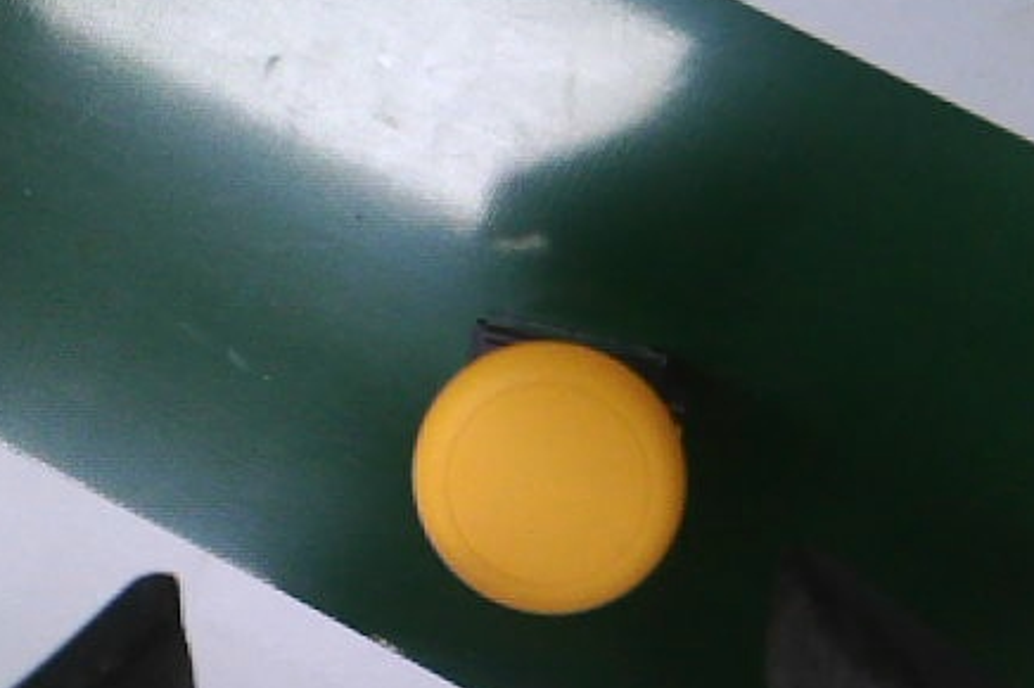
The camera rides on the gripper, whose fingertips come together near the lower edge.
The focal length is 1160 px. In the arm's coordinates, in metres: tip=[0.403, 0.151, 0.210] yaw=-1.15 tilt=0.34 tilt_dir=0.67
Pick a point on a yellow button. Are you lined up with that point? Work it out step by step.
Yellow button: pixel (549, 456)
Spot straight below the gripper: (517, 581)
Offset right in the image ≈ 0.004 m
Offset up in the image ≈ 0.016 m
Image right, in the arm's axes = (cos(yaw), sin(yaw)) = (cos(-1.15), sin(-1.15)) = (0.408, -0.913)
Image up, in the arm's axes = (-sin(yaw), cos(yaw)) = (0.913, 0.408)
Move = offset right × image right + offset up × image up = 0.004 × (0.408, -0.913) + 0.016 × (0.913, 0.408) = (0.016, 0.003) m
New position = tip + move = (0.403, 0.151) + (0.016, 0.003) = (0.419, 0.154) m
Distance to move = √(0.016² + 0.003²) = 0.016 m
Lined up (within 0.02 m)? 0.016 < 0.02, so yes
